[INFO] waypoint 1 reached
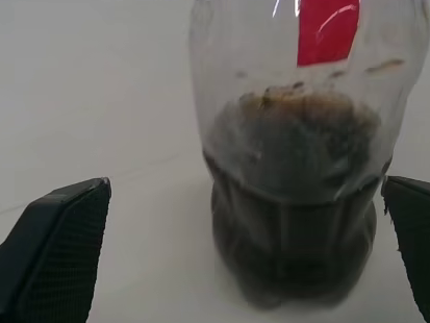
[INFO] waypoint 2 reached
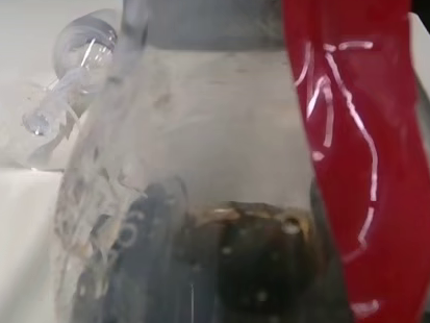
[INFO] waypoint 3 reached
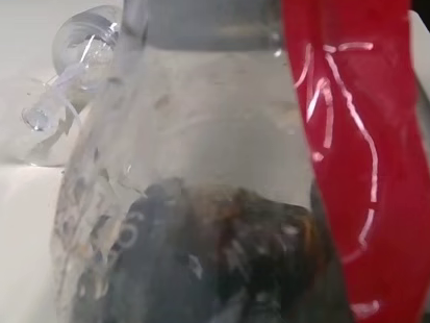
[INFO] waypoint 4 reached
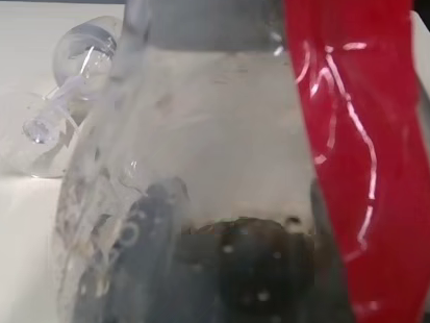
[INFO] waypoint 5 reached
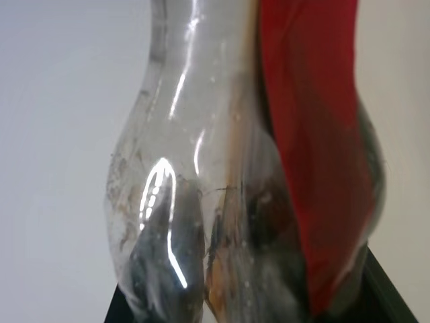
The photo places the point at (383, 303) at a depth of 0.064 metres.
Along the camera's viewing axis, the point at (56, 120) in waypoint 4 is 0.314 metres out.
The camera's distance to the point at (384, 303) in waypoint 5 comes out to 0.064 metres.
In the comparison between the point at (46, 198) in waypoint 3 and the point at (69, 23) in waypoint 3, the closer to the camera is the point at (46, 198) in waypoint 3.
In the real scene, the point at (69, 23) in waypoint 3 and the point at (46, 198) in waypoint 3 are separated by 0.159 metres, point to point.
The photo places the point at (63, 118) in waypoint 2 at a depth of 0.326 metres.
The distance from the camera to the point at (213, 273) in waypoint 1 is 0.178 metres.
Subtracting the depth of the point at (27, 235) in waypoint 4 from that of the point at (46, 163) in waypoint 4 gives 0.051 metres.
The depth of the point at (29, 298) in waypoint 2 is 0.213 metres.
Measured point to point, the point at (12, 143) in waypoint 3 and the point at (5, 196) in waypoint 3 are 0.060 metres apart.
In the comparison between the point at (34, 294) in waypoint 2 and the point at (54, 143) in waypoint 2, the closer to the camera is the point at (34, 294) in waypoint 2.
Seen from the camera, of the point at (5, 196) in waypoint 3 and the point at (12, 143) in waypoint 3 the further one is the point at (12, 143) in waypoint 3.
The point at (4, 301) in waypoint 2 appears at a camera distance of 0.212 metres.
